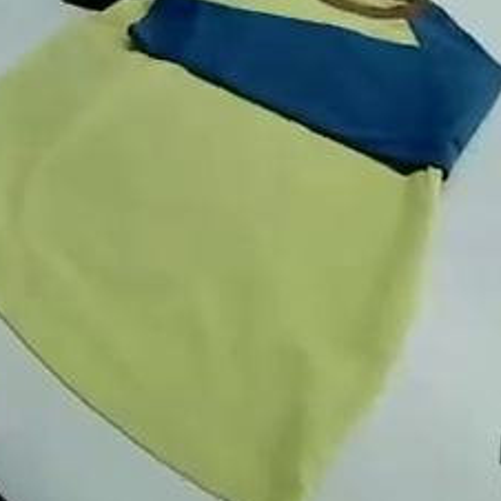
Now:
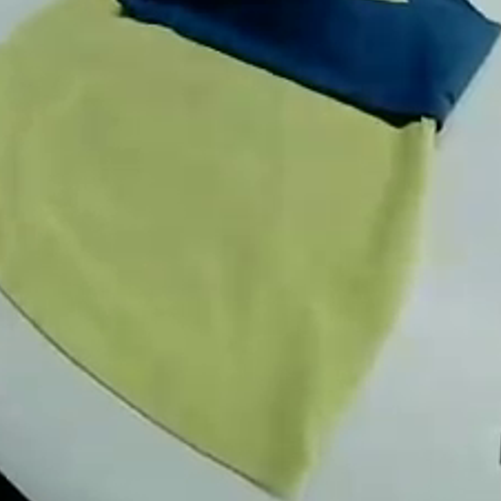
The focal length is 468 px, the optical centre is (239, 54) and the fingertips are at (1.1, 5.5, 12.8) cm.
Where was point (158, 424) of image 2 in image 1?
[153, 454]
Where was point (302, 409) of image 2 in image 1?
[298, 445]
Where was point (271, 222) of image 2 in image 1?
[274, 266]
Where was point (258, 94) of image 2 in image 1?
[264, 136]
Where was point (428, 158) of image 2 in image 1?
[434, 208]
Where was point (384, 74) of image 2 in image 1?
[392, 119]
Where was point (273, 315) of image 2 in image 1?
[271, 355]
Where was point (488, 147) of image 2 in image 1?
[496, 194]
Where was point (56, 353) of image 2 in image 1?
[55, 381]
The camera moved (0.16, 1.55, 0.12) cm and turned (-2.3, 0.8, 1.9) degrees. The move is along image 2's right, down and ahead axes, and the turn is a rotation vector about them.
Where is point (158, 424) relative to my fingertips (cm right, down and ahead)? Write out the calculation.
Same point in image 1: (153, 454)
Lens distortion: too large to triangulate
Estimated depth: about 16.6 cm
Right of the camera: about -3.8 cm
Down from the camera: about 17.3 cm
From the fingertips = (right, down, depth) - fingertips = (-3.8, 17.3, 16.6) - (1.1, 5.5, 12.8) = (-4.9, 11.8, 3.8) cm
Would the fingertips close on that exact spot? no
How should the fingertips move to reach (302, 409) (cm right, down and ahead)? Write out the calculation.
Same point in image 1: (298, 445)
Lens distortion: too large to triangulate
Estimated depth: about 16.9 cm
Right of the camera: about 2.9 cm
Down from the camera: about 16.4 cm
From the fingertips = (right, down, depth) - fingertips = (2.9, 16.4, 16.9) - (1.1, 5.5, 12.8) = (1.8, 10.9, 4.1) cm
Would the fingertips close on that exact spot? no
